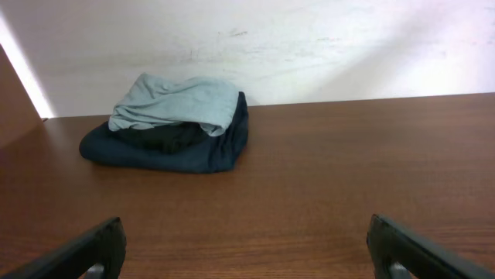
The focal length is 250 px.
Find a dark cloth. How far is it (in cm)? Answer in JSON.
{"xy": [168, 139], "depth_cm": 40.6}
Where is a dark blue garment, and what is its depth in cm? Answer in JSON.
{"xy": [210, 157], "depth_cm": 39.6}
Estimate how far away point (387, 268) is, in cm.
8.3
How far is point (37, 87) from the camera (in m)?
0.621
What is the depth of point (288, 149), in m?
0.446
